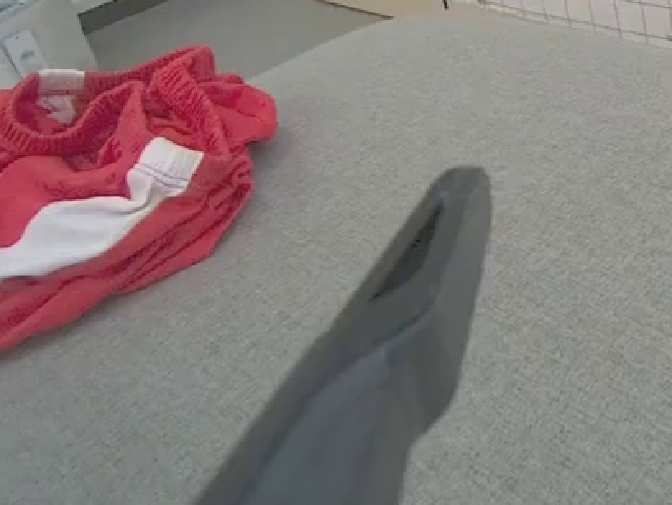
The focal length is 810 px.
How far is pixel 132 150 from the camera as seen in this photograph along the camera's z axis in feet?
1.317

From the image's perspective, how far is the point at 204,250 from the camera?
1.329 feet

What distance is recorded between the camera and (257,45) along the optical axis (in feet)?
5.593

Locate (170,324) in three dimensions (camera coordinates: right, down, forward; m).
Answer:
(-0.062, 0.027, 0.378)

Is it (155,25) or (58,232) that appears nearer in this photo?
(58,232)

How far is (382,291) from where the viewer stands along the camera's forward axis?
9.4 centimetres

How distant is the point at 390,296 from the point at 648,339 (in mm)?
202

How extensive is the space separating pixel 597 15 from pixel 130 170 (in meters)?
0.903

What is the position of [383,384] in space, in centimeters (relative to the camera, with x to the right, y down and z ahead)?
(0.5, 1.3, 8.6)

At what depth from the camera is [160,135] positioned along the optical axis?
42.8 cm

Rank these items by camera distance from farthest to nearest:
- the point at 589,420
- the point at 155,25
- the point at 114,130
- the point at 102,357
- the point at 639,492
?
the point at 155,25, the point at 114,130, the point at 102,357, the point at 589,420, the point at 639,492

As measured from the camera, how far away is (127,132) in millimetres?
422

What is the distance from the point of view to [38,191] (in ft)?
1.426

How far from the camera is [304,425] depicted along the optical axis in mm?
80

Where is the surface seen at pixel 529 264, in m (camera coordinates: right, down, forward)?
(0.074, 0.006, 0.321)

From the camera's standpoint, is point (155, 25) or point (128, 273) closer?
point (128, 273)

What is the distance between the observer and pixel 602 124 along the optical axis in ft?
1.285

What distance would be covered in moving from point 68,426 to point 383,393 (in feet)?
0.944

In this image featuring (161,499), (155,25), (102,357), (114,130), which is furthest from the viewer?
(155,25)

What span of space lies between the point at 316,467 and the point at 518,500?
7.18 inches

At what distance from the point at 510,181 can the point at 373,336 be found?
29.4 centimetres

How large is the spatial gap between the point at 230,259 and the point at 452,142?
11.7 centimetres
